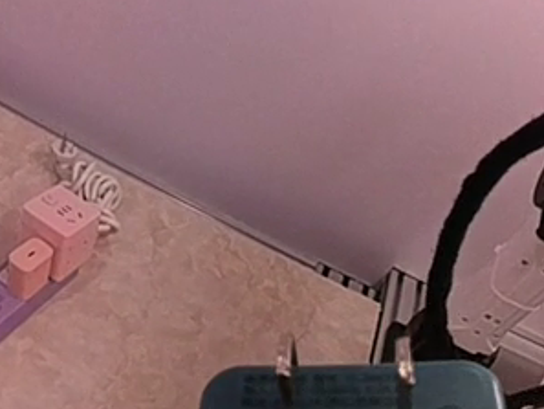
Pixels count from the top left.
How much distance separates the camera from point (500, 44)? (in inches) 27.6
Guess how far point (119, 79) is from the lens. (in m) 0.867
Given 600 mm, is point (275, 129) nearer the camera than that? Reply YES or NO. NO.
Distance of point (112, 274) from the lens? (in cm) 69.2
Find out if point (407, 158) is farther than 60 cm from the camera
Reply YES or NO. YES.
